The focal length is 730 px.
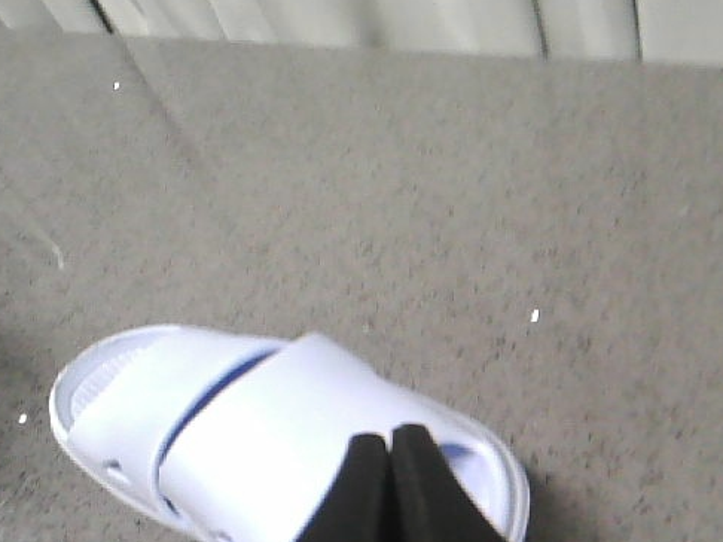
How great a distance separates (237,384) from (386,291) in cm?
17.2

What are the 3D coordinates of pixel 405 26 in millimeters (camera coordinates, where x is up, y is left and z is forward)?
(211, -38, 634)

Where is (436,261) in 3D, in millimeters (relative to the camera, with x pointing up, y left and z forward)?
(6, -45, 436)

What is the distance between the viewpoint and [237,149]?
0.618 metres

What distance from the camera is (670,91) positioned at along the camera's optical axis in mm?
471

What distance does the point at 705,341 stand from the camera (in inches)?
13.12

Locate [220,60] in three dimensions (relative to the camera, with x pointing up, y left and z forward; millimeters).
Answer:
(214, 143, 756)

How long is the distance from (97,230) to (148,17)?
0.353 m

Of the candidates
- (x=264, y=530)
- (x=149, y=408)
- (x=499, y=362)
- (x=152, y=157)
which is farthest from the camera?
(x=152, y=157)

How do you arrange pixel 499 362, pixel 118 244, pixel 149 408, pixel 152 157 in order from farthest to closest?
pixel 152 157 > pixel 118 244 > pixel 499 362 > pixel 149 408

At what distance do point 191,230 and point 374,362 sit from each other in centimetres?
22.3

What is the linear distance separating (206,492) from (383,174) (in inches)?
12.03

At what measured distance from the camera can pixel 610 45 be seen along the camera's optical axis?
518 millimetres

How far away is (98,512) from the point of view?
0.387 meters

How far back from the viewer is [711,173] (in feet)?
1.339

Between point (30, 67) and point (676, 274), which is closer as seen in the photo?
point (676, 274)

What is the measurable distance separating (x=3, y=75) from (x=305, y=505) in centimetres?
90.7

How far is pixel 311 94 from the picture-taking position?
0.640 meters

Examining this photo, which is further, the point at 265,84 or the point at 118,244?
the point at 265,84

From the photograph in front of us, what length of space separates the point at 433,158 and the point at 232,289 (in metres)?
0.166

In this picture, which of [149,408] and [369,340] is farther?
[369,340]

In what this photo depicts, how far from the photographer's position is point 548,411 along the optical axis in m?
0.336

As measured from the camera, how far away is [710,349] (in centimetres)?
32.9
